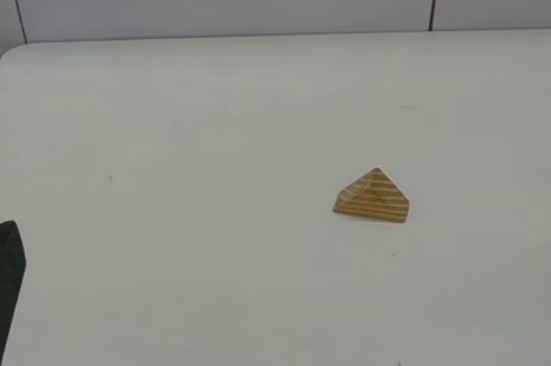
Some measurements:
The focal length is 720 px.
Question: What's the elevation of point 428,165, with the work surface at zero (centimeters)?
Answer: 0.0 centimeters.

